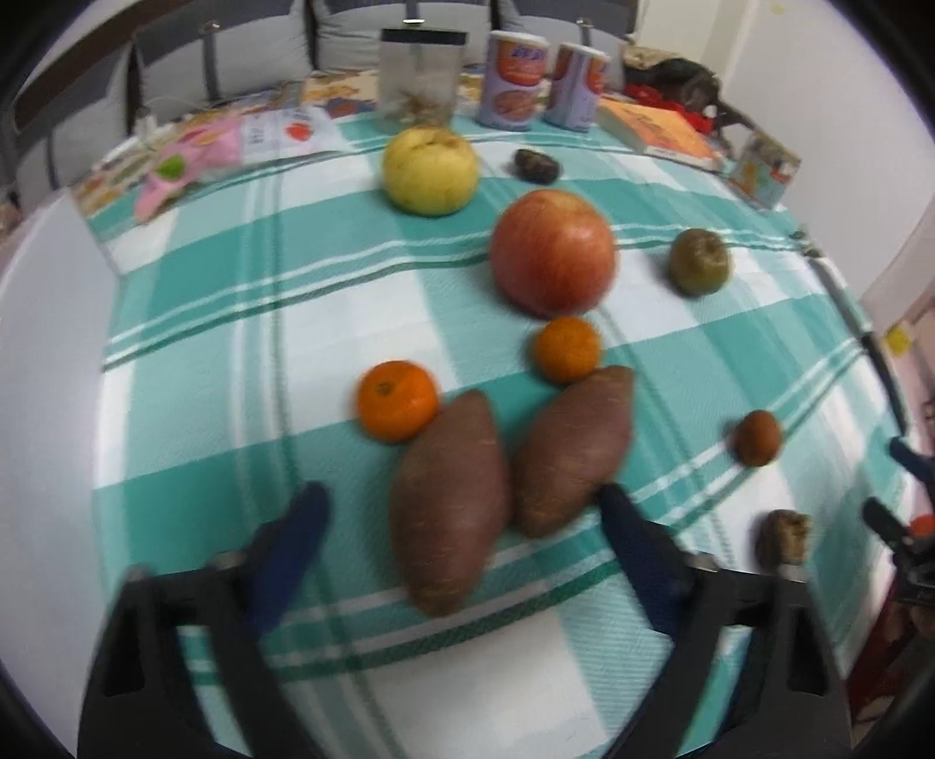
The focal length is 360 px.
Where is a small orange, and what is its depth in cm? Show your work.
Position in the image: (398, 399)
Opposite edges: (354, 402), (440, 402)
Apparent span = 440 − 354 = 86 px
Physical span ≈ 3.3 cm
Distance from the camera = focal length × physical span / apparent span = 360 × 3.3 / 86 = 13.8 cm
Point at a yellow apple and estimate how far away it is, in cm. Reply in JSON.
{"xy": [429, 170], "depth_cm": 19.0}
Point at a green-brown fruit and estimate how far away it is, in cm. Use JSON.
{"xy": [699, 260], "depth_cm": 18.7}
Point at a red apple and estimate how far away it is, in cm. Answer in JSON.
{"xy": [553, 251], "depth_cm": 14.8}
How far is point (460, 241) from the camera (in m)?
0.212
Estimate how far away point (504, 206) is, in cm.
23.7
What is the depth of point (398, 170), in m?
0.194
